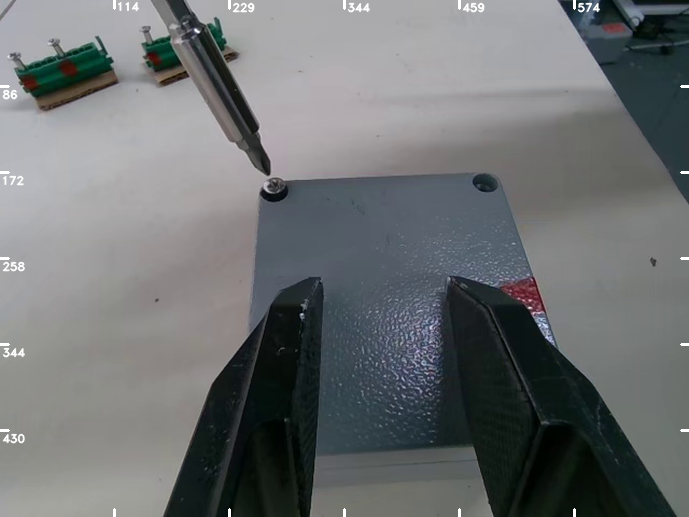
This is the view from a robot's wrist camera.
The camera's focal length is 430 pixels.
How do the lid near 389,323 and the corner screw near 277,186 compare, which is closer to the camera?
Going with the lid.
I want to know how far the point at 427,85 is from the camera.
I'd estimate 0.239 m.
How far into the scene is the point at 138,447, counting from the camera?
The point at 138,447 sits about 0.136 m away.
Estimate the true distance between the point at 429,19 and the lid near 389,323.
Just about 0.250 m.
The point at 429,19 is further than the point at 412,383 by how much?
Looks like 0.183 m.
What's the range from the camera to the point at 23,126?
Approximately 0.231 m.
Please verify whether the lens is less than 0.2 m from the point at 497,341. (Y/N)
Y
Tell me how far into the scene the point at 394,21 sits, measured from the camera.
Around 0.276 m.
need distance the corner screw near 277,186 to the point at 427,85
Around 0.154 m, point to point.
